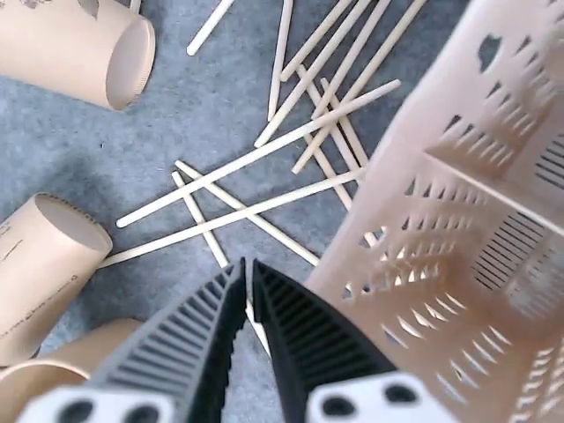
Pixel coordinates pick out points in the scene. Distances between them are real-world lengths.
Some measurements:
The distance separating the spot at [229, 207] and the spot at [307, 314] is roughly 16.4cm.
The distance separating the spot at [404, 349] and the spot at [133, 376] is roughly 11.7cm.
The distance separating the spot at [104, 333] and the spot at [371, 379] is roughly 20.6cm.
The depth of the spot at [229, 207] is 26.0cm.
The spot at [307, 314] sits 10.4cm from the camera.
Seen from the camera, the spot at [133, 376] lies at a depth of 8.2cm.
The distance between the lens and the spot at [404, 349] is 16.4cm.
